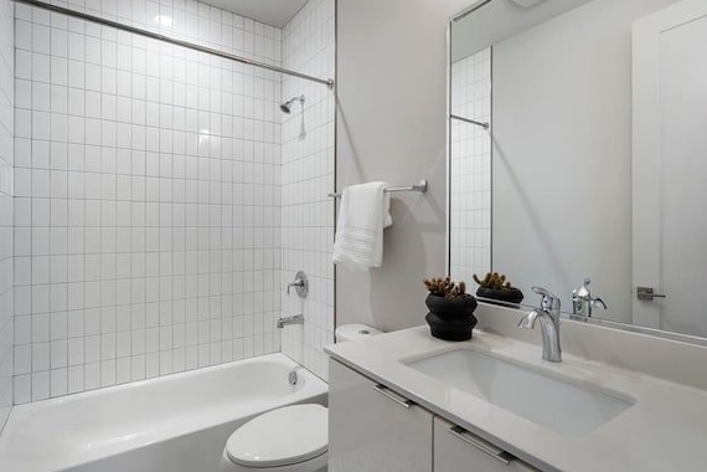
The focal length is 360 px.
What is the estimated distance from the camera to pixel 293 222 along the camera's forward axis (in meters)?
2.42

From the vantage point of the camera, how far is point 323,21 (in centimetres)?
210

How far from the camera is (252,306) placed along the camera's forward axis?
2.46 metres

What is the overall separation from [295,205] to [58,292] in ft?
4.52

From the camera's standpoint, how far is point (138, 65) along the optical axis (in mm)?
2022

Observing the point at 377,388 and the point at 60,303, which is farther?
the point at 60,303

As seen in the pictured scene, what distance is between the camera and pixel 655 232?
0.87m

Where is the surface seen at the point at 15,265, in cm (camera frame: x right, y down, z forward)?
(-167, 14, 172)

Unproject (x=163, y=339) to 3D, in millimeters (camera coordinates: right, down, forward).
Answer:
(-1153, 624, 2136)

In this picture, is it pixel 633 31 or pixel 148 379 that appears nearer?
pixel 633 31

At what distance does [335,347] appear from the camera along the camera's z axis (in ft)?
3.50

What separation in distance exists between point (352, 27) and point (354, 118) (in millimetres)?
478

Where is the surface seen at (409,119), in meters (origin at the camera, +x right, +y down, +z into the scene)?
(0.24, -0.50, 1.52)

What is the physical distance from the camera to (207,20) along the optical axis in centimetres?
223

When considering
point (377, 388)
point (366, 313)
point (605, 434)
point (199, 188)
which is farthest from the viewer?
point (199, 188)

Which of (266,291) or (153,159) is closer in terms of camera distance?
(153,159)

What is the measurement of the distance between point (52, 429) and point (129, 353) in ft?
1.47

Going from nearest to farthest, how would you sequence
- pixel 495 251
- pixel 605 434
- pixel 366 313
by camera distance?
1. pixel 605 434
2. pixel 495 251
3. pixel 366 313

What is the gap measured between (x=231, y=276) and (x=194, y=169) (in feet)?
2.39

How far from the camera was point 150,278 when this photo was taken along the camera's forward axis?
209 cm

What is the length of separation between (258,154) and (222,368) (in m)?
1.44

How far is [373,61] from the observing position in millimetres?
1716

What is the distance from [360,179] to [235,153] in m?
1.01
